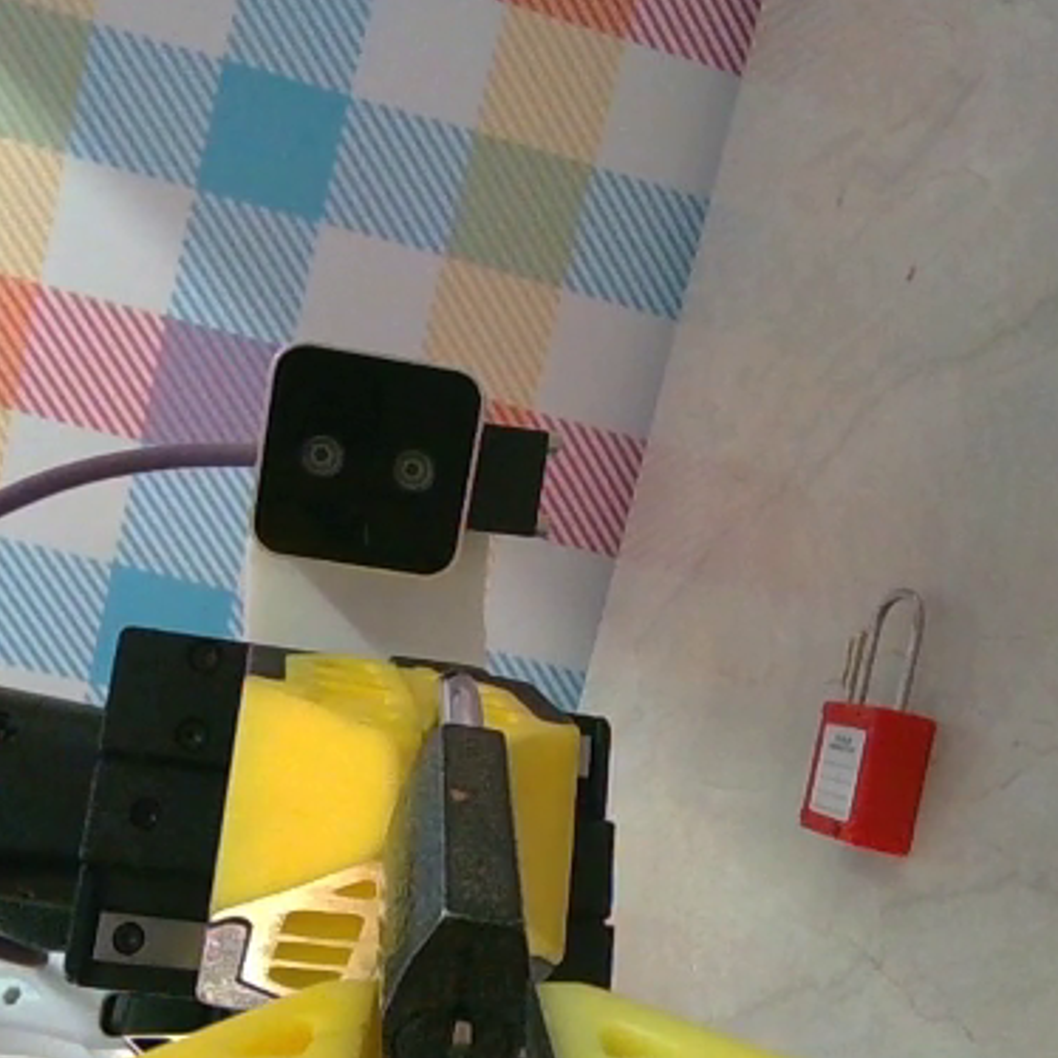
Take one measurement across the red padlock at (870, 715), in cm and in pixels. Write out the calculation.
Actual size ≈ 3.7 cm
Opposite edges: (825, 706), (933, 728)
Apparent size = √((933 − 825)² + (728 − 706)²) = 110 px
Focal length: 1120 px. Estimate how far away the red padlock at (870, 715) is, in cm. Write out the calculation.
Distance = focal length × actual size / apparent size = 1120 × 3.7 / 110 = 37.7 cm
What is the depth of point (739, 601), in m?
0.536
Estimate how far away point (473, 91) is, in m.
0.763
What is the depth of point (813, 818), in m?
0.376
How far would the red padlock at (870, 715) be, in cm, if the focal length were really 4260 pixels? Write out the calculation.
Distance = focal length × actual size / apparent size = 4260 × 3.7 / 110 = 143.3 cm
